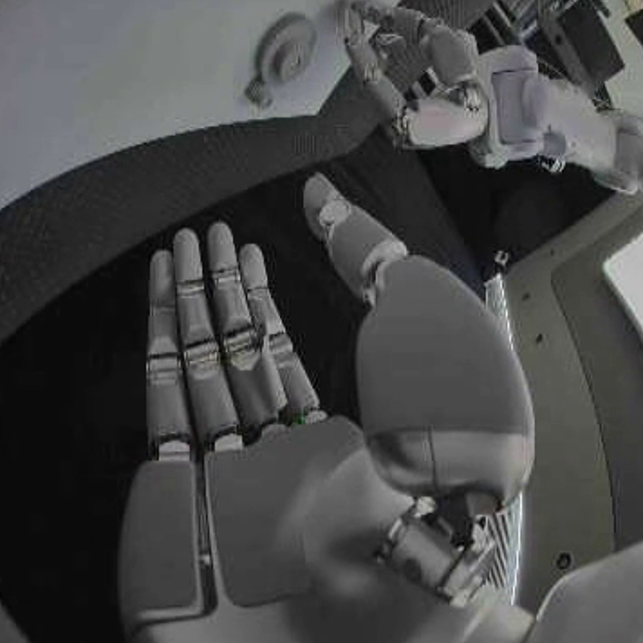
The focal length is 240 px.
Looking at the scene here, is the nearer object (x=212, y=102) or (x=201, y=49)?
(x=201, y=49)

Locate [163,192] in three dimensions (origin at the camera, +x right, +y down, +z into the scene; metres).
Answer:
(-0.162, -0.099, 0.200)

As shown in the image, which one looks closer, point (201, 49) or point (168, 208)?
point (201, 49)

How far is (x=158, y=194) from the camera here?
19.6 centimetres

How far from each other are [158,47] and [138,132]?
5.6 centimetres

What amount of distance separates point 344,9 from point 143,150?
0.663 feet

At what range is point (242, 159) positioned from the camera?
0.895 ft

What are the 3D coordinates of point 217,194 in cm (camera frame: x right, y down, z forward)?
(-14.3, -13.6, 29.4)

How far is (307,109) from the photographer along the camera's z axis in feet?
0.90

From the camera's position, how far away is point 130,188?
0.16 m

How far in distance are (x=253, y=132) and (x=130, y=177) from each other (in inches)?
5.83

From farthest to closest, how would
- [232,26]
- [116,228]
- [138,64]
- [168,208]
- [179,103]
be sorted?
1. [168,208]
2. [116,228]
3. [179,103]
4. [232,26]
5. [138,64]

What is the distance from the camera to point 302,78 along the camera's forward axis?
21.0cm

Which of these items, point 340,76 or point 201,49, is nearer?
point 201,49

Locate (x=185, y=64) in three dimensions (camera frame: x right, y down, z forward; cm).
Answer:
(-9.3, -13.3, 10.8)

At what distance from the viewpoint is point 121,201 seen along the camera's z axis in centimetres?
16.0

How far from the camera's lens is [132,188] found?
0.530ft

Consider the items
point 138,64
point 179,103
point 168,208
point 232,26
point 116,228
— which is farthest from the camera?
point 168,208

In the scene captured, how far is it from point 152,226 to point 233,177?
12.0 centimetres

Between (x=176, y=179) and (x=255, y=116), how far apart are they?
0.326 feet

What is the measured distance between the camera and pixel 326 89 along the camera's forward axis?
0.861ft

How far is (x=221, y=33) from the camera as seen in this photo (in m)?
0.11

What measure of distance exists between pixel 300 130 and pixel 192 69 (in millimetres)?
235
